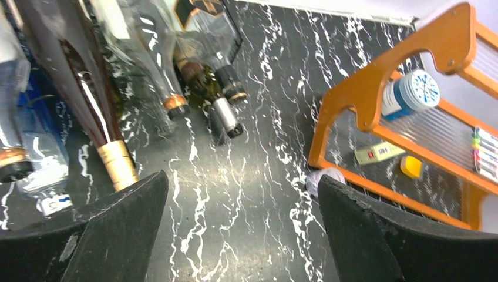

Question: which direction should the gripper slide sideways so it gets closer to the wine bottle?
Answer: Left

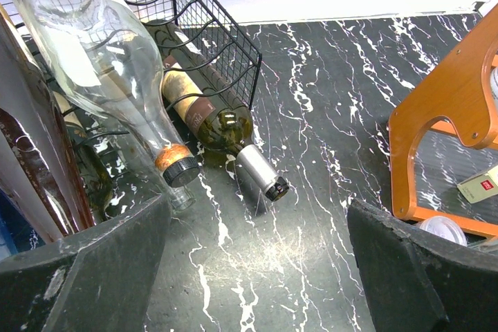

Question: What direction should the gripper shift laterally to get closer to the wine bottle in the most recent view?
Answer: Left

